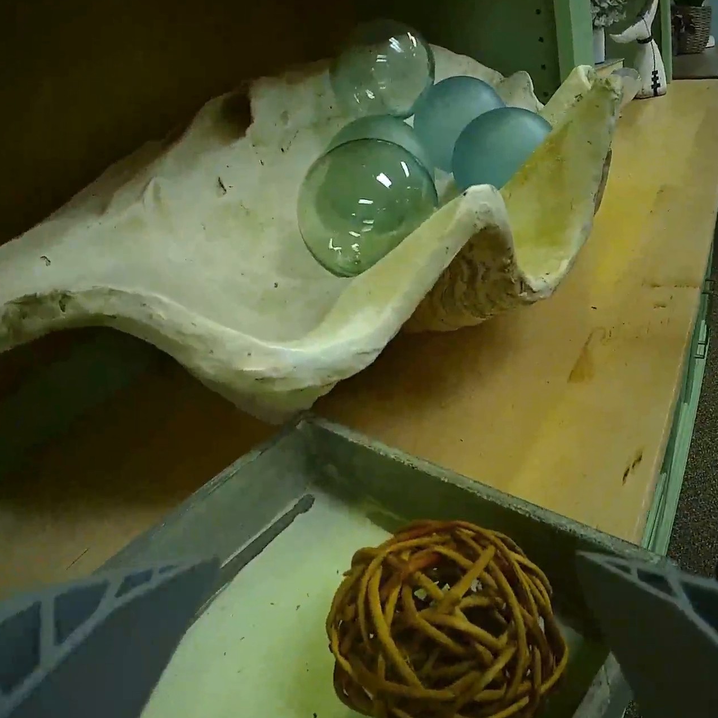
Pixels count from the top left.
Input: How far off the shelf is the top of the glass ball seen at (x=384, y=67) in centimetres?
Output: 22.4
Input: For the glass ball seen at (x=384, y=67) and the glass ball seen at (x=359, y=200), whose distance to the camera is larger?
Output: glass ball seen at (x=384, y=67)
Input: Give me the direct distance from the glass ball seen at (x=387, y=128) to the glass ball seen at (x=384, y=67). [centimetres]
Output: 6.5
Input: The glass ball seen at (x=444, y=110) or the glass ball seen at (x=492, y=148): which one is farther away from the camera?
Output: glass ball seen at (x=444, y=110)
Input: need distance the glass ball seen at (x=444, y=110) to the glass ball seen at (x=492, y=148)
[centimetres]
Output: 13.1
